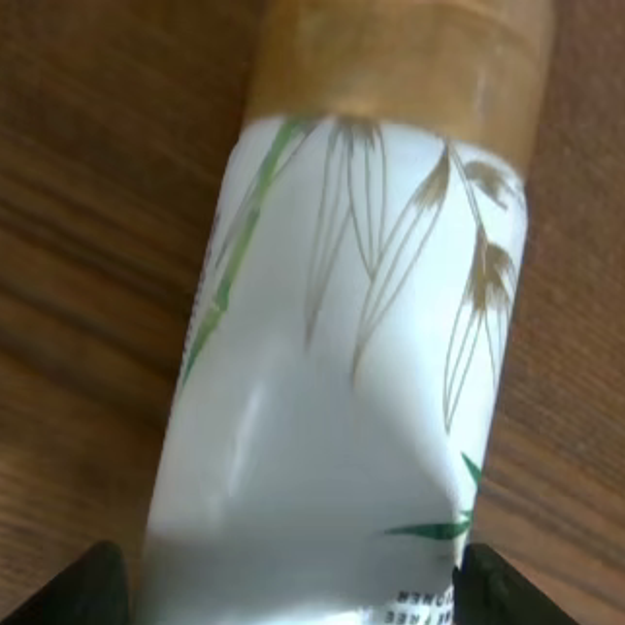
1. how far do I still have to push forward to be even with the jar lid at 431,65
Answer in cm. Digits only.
2.3
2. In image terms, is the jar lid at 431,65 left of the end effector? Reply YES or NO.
NO.
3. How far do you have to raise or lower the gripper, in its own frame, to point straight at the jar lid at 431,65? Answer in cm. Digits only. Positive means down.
-7.1
